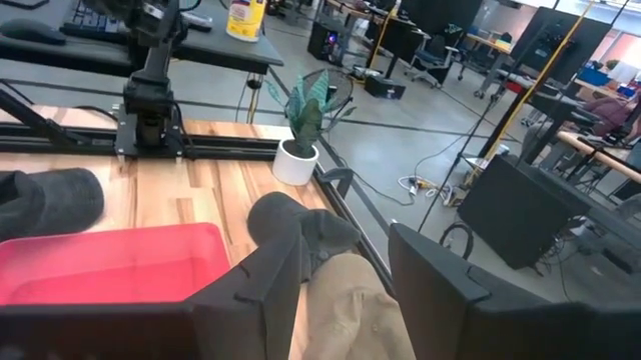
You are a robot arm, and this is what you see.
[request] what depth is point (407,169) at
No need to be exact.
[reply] 314 centimeters
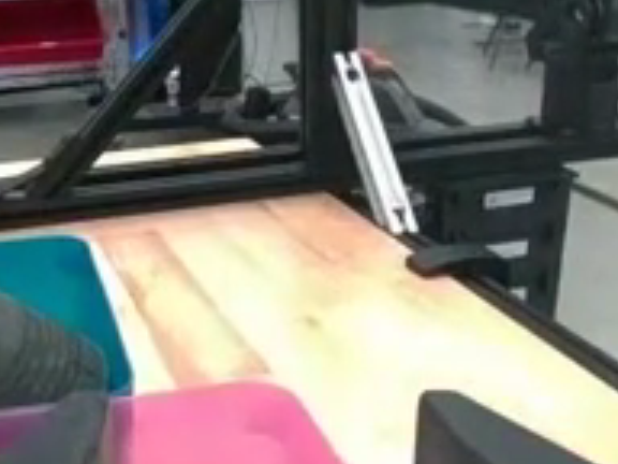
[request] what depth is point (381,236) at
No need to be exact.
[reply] 75 centimeters
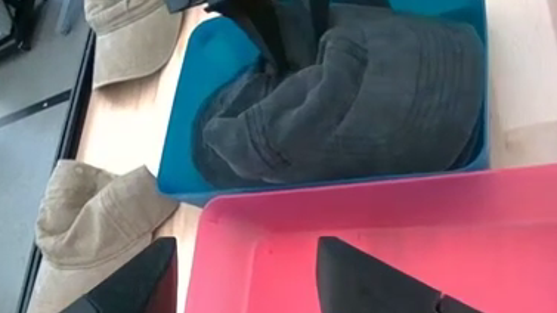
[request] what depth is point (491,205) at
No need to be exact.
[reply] 32 centimeters
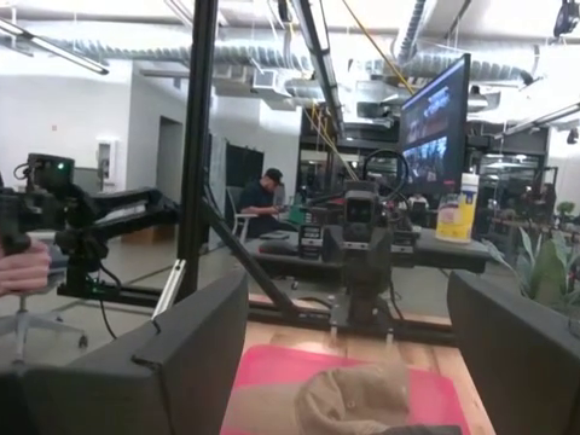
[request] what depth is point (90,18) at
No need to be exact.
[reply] 467 centimeters
